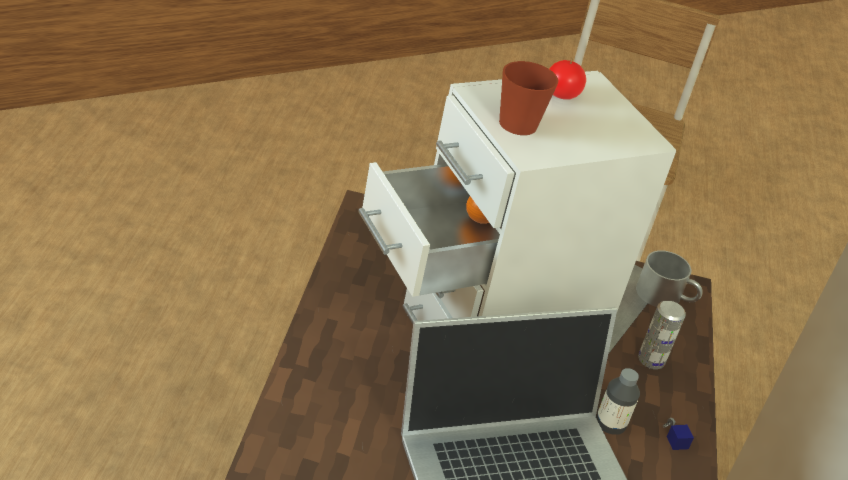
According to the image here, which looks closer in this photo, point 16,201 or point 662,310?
point 662,310

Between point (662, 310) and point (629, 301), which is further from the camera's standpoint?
point (629, 301)

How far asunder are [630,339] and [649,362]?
0.081m

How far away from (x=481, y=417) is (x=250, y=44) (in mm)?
2796

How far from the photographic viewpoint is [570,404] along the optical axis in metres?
1.956

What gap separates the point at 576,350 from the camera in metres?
1.905

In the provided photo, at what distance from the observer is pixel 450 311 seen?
1946mm

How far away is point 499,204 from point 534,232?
3.54 inches

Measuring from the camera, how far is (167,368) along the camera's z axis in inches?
125.86

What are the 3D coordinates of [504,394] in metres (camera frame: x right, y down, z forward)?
(0.136, 0.261, 1.901)

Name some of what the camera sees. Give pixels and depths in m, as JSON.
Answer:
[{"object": "cup", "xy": [522, 101], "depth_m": 1.716}, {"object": "laptop", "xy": [509, 397], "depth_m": 1.907}]

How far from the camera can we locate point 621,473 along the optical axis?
6.205 feet

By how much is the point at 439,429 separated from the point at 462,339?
0.177m

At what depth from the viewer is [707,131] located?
15.544 ft

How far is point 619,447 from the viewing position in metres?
1.953

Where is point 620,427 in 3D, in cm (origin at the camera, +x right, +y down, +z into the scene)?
(34.3, 32.7, 196.5)

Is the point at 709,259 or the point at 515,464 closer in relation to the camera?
the point at 515,464

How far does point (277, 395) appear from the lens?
6.286 ft
